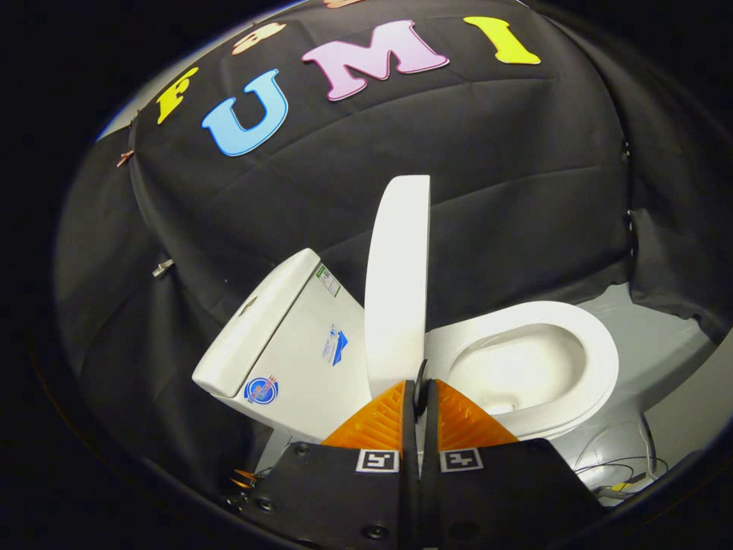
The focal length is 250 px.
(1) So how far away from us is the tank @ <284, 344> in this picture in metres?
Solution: Approx. 0.348 m.
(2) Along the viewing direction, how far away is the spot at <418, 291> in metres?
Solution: Approx. 0.137 m.
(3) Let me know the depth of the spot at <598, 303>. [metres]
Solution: Approx. 0.737 m.
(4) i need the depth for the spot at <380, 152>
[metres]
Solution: Approx. 0.651 m.
